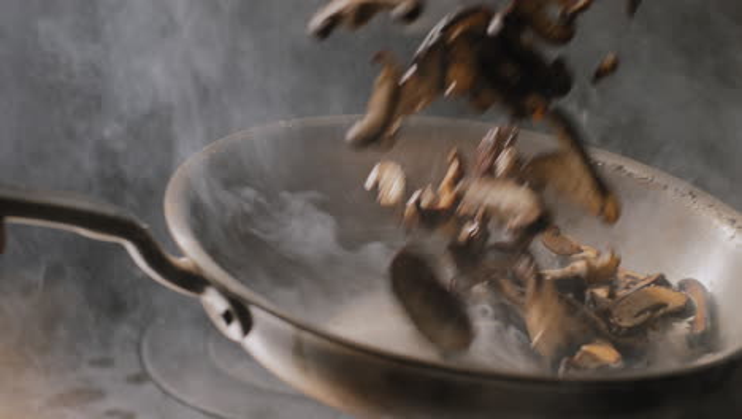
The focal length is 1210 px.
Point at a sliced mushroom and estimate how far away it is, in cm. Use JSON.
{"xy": [573, 172], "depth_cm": 53.9}
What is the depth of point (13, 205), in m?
0.45
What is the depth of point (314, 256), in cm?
60.2
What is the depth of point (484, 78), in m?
0.51
